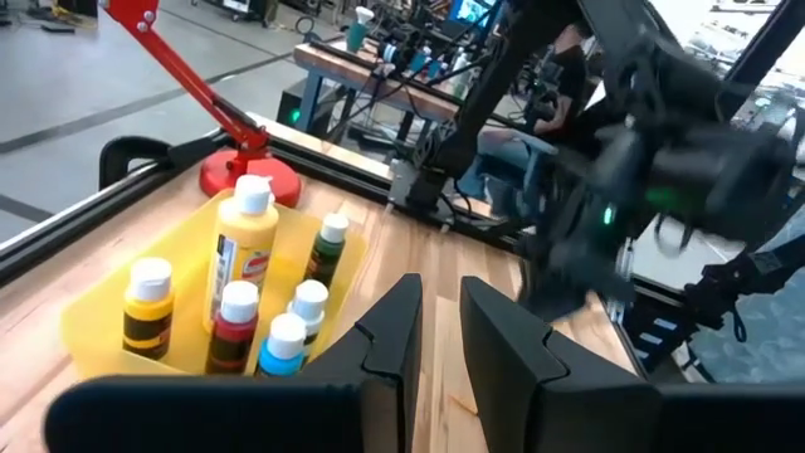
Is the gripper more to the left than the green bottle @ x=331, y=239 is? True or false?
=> False
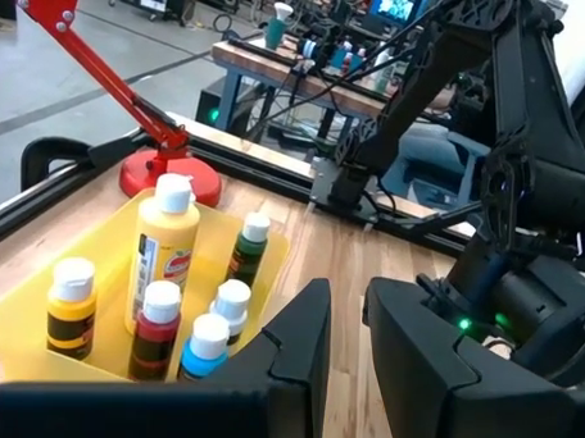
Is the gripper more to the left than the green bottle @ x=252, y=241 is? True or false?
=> False
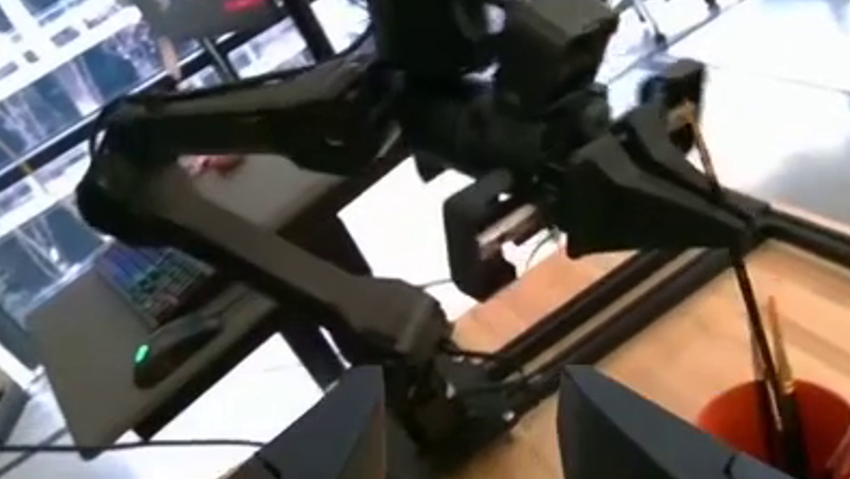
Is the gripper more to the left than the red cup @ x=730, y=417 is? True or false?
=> True
